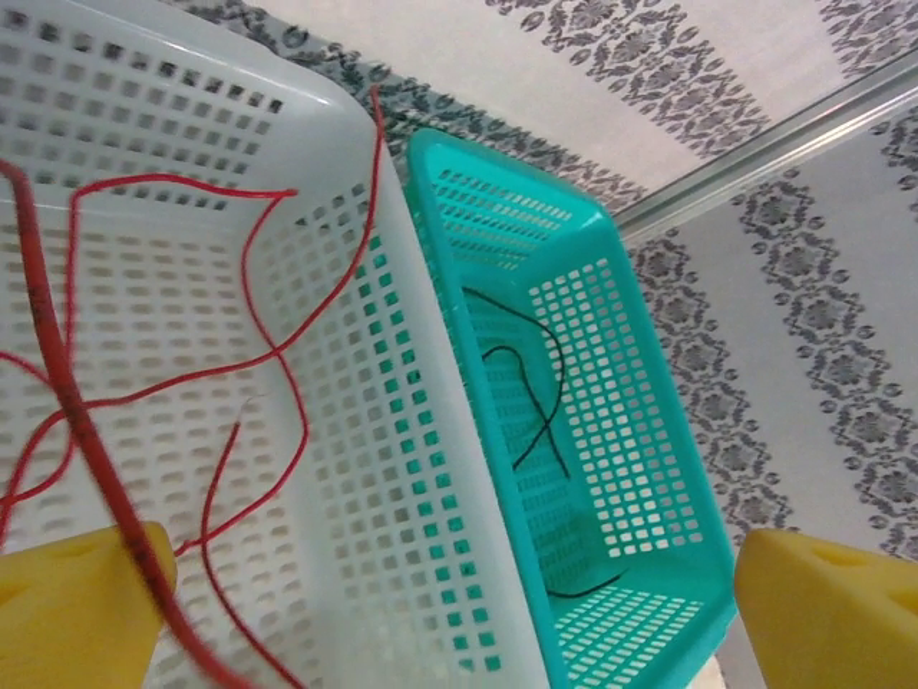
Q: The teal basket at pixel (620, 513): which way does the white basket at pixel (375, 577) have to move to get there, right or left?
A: right
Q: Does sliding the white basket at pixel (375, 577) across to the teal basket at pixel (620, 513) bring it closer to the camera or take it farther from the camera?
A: farther
